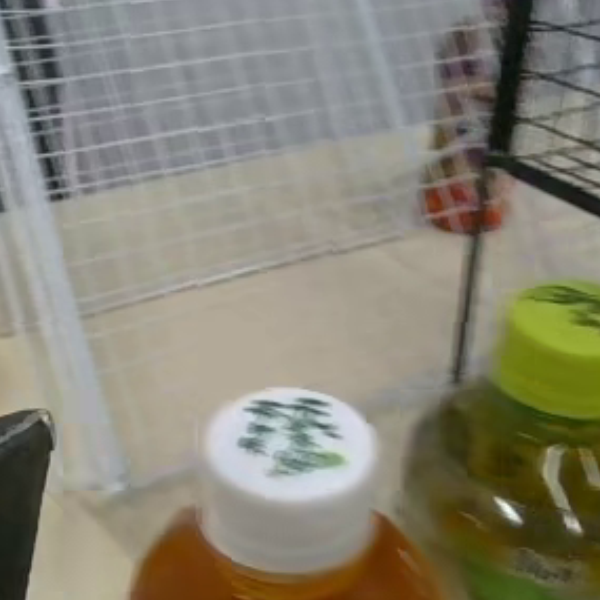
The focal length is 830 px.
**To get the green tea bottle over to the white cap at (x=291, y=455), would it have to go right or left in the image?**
left

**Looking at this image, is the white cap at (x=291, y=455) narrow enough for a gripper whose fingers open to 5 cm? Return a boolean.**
true

